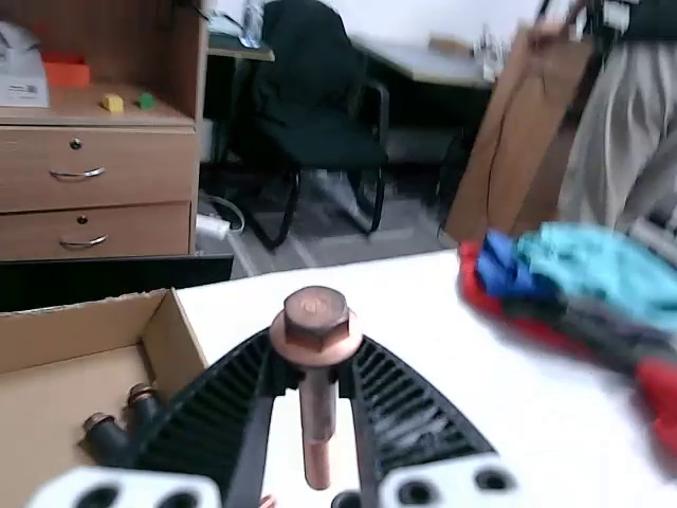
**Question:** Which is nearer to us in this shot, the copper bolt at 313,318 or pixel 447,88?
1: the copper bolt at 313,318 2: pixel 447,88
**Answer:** 1

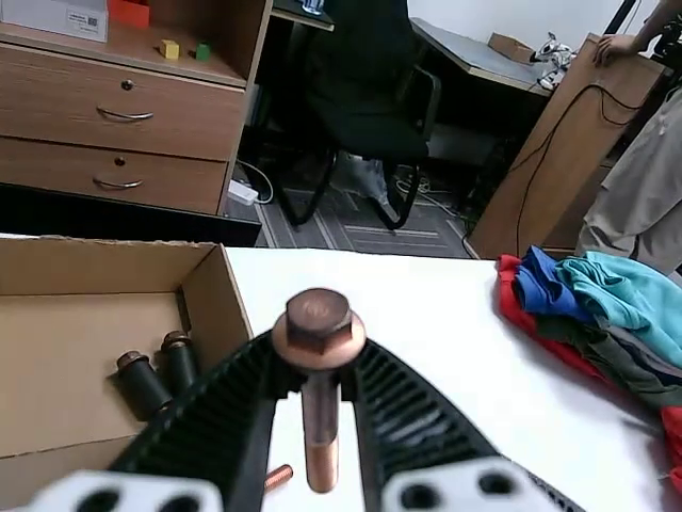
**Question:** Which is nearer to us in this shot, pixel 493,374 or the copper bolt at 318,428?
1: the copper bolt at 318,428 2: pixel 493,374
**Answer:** 1

